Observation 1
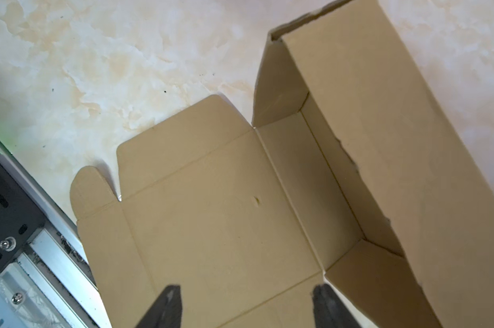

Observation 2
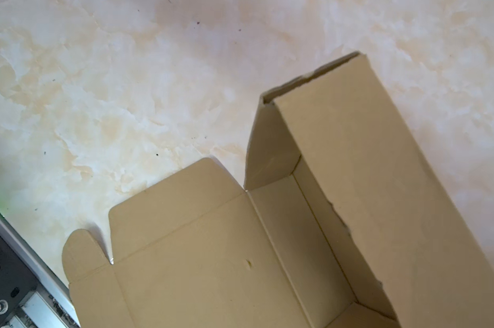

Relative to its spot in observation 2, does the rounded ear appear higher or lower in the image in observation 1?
higher

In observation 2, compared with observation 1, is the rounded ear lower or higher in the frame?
lower

